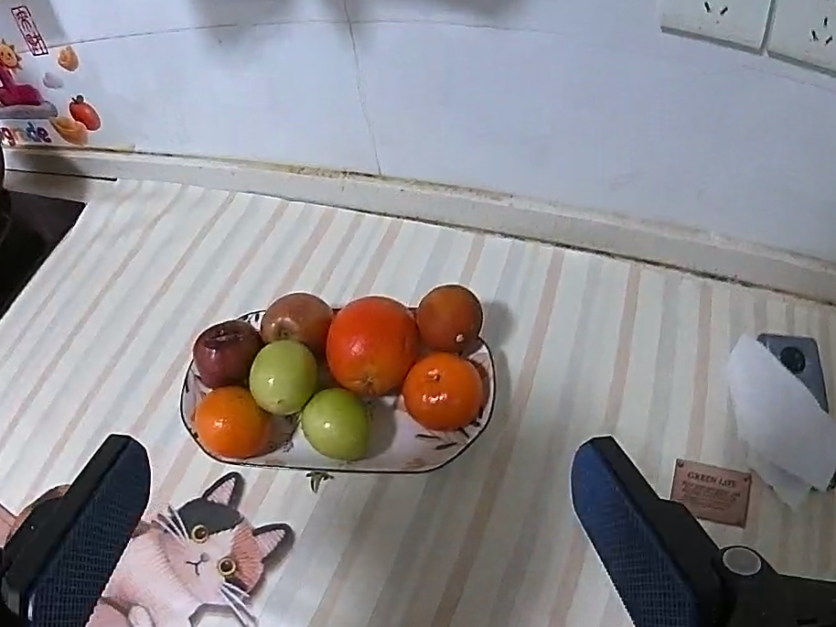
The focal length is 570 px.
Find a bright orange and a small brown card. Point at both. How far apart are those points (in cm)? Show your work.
Bright orange: at (374, 335), depth ≈ 43.6 cm
Small brown card: at (715, 492), depth ≈ 36.7 cm
Gap in the image plane ≈ 30.4 cm
Depth gap = 43.6 - 36.7 = 6.9 cm
Distance = √(gap in the image plane² + depth gap²) = √(30.4² + 6.9²) = 31.2 cm
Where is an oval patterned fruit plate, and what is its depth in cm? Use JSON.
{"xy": [405, 447], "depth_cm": 44.2}
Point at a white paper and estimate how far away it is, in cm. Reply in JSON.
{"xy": [797, 442], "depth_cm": 34.5}
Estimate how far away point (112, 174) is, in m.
0.774
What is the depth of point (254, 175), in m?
0.666
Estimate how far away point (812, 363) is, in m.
0.405
